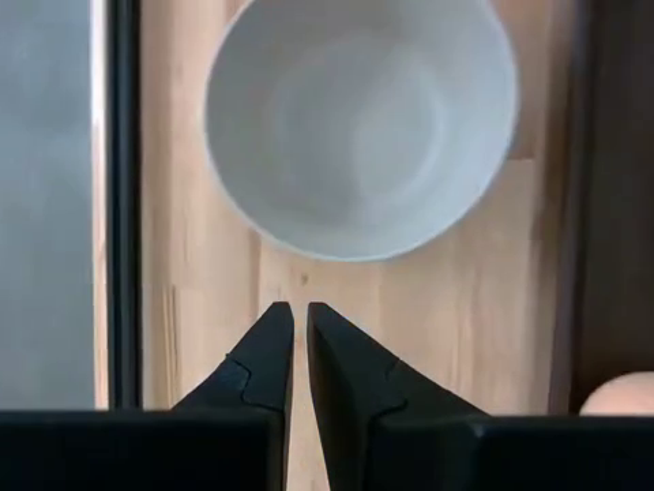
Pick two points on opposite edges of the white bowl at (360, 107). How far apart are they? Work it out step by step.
Physical size ≈ 16.5 cm
Edge pixels: (206, 130), (512, 130)
Size in pixels = 512 − 206 = 306 px
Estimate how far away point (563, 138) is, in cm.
26.9
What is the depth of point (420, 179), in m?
0.29
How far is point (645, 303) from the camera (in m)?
0.26
